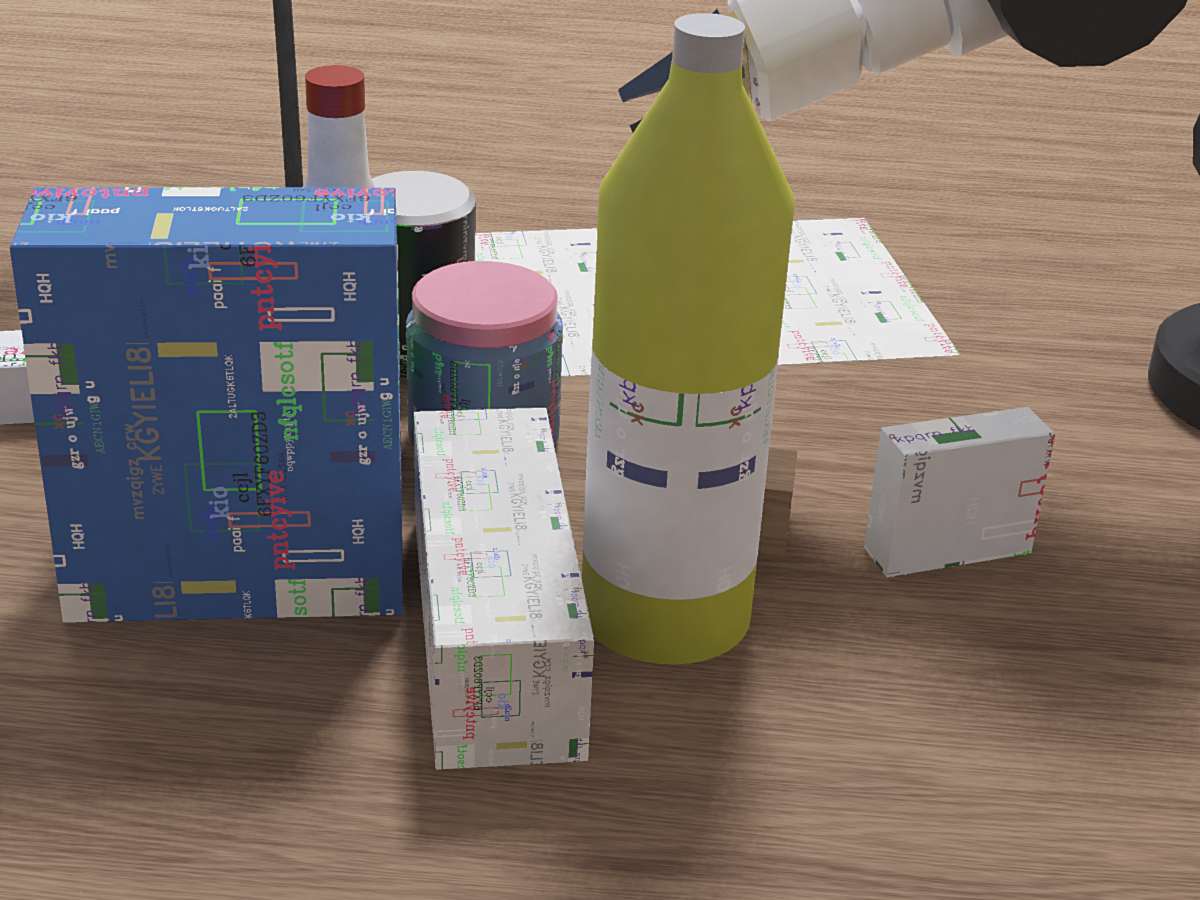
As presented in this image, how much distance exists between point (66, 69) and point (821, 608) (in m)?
0.922

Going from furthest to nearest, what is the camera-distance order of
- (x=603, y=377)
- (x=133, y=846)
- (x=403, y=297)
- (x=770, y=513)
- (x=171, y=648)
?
(x=403, y=297), (x=770, y=513), (x=171, y=648), (x=603, y=377), (x=133, y=846)

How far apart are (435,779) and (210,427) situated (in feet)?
0.643

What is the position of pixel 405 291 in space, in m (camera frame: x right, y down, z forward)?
(-0.117, -0.095, 1.098)

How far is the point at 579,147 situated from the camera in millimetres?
1456

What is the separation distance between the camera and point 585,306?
1225 mm

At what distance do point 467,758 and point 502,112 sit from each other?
31.46 inches

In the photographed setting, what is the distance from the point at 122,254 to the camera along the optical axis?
81.0cm

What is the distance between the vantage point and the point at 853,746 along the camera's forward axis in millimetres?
859

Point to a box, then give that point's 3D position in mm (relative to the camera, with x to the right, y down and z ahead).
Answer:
(500, 592), at (-45, 65, 830)

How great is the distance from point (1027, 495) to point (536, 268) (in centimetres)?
42.8

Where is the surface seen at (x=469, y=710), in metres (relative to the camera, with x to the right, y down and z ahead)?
(-0.058, 0.116, 0.817)

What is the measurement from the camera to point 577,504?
3.356 feet

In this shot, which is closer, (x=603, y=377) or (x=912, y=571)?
(x=603, y=377)

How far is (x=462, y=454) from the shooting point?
0.928 meters

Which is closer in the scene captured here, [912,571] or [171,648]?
[171,648]

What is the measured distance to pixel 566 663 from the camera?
0.810 m

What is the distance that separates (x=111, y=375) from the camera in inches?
33.13

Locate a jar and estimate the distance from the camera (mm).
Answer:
[484,341], 997 mm
